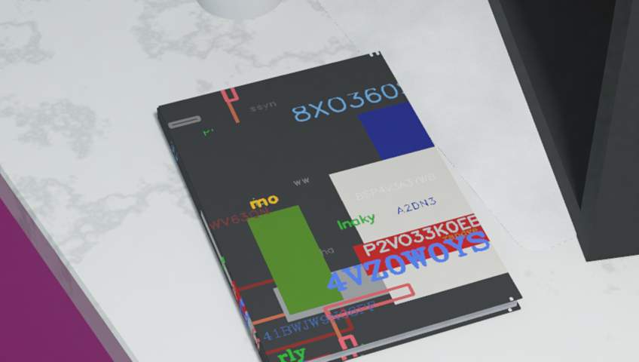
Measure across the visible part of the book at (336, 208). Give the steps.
Physical span ≈ 12.8 cm
Edges: (219, 259), (444, 162)
Apparent span = √((444 - 219)² + (259 - 162)²) = 245 px
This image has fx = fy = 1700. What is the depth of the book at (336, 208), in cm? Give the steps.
Depth = focal length × physical span / apparent span = 1700 × 12.8 / 245 = 88.8 cm
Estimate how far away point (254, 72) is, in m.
0.921
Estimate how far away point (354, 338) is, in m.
0.783
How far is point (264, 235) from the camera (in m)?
0.827
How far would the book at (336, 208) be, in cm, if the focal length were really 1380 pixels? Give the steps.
Depth = focal length × physical span / apparent span = 1380 × 12.8 / 245 = 72.1 cm
